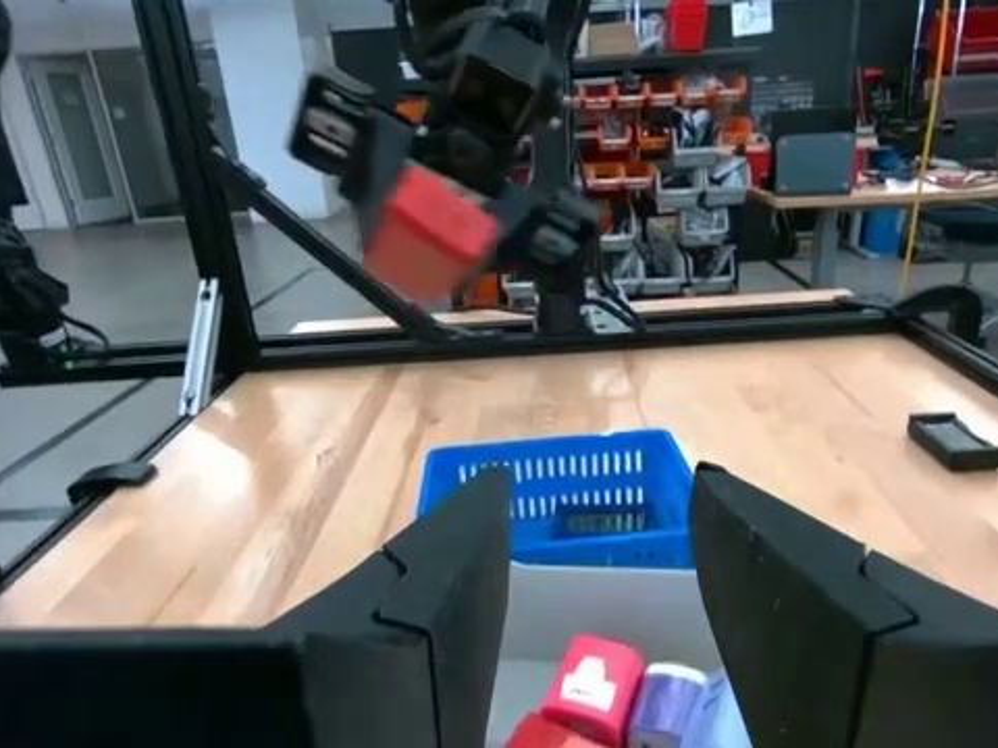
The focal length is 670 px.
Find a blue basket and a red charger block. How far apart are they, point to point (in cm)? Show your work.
Blue basket: pixel (601, 495), depth ~ 42.0 cm
Red charger block: pixel (601, 668), depth ~ 27.5 cm
Gap in the image plane ~ 4.8 cm
Depth gap = 42.0 - 27.5 = 14.5 cm
Distance = sqrt(gap in the image plane**2 + depth gap**2) = sqrt(4.8**2 + 14.5**2) = 15.3 cm
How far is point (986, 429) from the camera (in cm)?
50.1
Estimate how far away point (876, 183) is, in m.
2.219
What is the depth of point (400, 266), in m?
0.331
